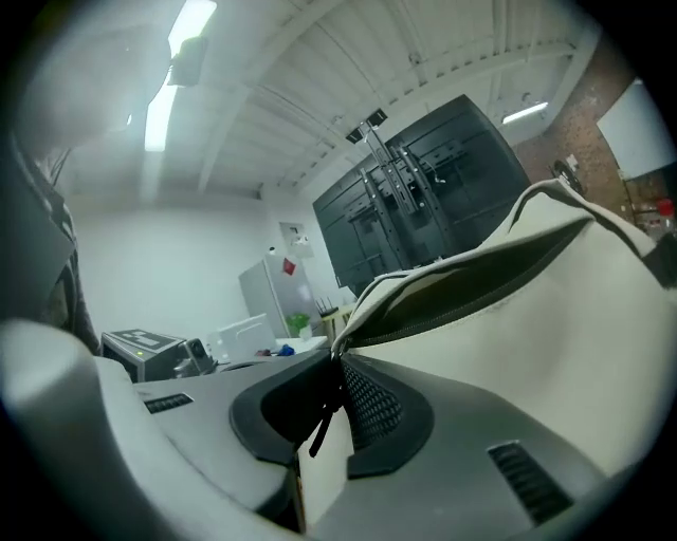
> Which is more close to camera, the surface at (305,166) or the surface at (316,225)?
surface at (305,166)
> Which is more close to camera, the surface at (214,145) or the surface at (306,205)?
surface at (214,145)
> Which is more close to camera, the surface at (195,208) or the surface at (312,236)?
surface at (195,208)
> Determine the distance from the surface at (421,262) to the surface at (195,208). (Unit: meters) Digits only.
2.45
